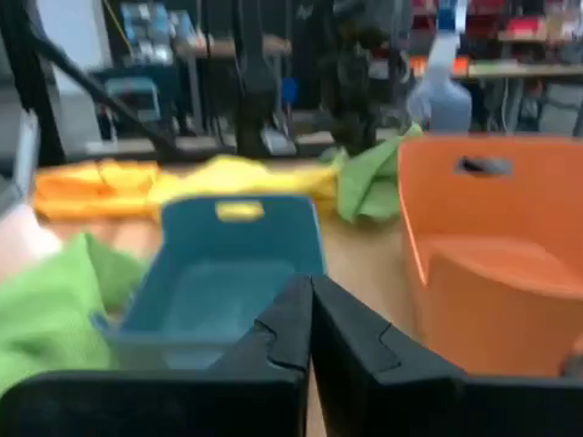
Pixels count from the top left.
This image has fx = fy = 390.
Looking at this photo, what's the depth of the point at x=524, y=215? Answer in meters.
Looks like 0.416 meters.

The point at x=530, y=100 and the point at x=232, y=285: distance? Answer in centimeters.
416.5 centimeters

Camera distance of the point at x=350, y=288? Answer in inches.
That's 15.0 inches.

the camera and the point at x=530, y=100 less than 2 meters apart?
no

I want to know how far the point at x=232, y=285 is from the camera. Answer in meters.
I'd estimate 0.376 meters.

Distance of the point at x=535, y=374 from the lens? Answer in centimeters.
I'd say 19.7 centimeters.

